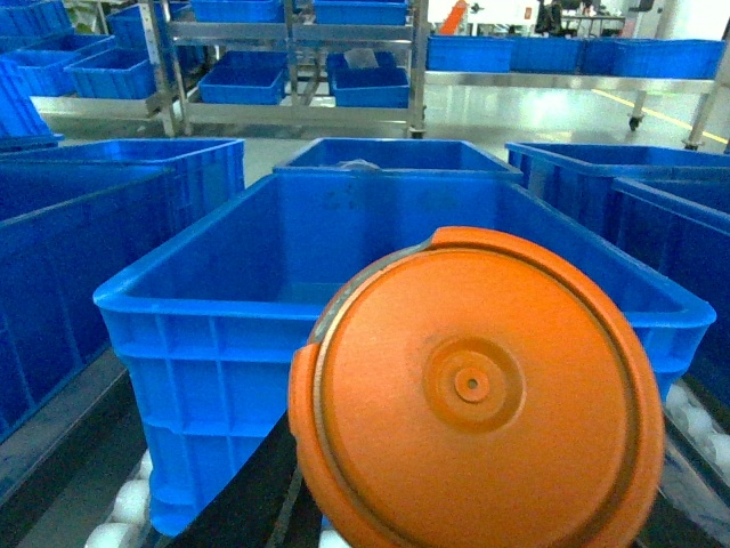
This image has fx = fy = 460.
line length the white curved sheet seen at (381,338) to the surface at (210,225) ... not in view
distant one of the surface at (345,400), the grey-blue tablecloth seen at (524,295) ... not found
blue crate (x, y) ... (184,314)
